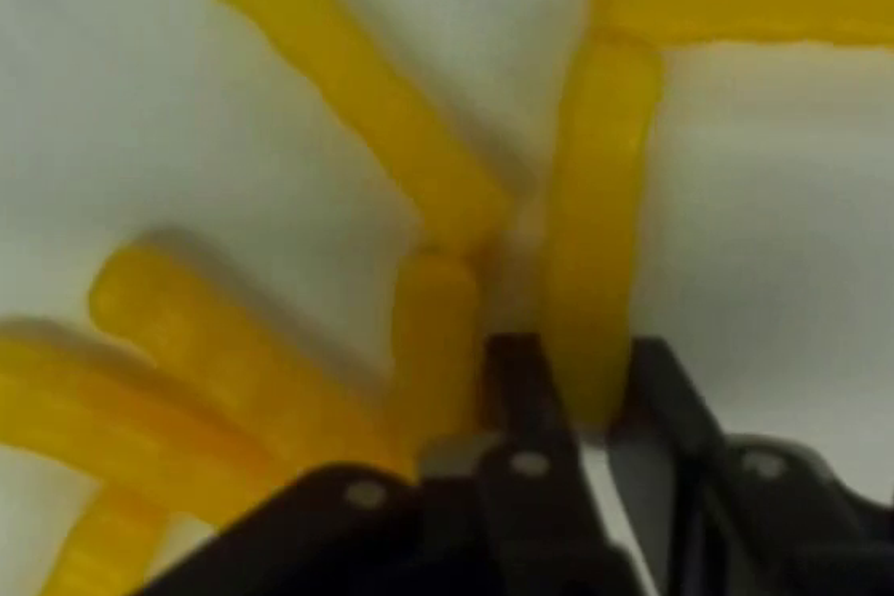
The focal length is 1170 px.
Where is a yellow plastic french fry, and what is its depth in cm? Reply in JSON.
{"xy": [53, 401], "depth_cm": 17.3}
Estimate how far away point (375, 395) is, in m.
0.178
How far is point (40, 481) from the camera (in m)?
0.184
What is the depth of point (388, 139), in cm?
16.3
